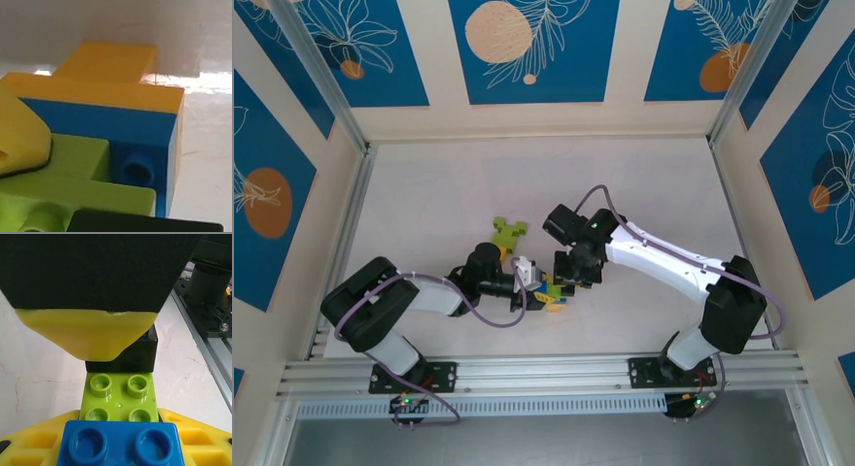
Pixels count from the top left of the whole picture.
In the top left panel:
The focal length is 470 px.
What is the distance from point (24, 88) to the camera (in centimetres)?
15.7

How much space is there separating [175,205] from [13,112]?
13.1cm

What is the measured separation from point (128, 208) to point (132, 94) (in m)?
0.056

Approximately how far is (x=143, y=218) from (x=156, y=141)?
3.8cm

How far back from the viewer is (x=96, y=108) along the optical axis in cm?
14.1

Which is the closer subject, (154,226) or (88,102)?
(154,226)

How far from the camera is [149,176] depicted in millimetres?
127

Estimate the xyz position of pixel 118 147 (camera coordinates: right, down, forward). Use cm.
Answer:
(0.1, 0.8, 12.7)

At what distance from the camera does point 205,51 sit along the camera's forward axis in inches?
7.42

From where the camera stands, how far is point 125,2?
0.187 metres

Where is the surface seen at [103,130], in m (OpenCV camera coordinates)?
(-0.003, 0.004, 0.131)

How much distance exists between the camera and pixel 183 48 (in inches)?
7.48

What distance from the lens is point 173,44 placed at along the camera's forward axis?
0.190 metres

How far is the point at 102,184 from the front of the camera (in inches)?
4.30

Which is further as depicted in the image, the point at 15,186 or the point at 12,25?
the point at 12,25

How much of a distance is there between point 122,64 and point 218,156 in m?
0.066

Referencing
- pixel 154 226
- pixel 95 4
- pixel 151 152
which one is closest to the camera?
pixel 154 226

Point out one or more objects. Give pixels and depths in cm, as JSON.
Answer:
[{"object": "green brick", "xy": [48, 200], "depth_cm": 10.3}, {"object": "orange brick", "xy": [99, 75], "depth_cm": 16.7}]
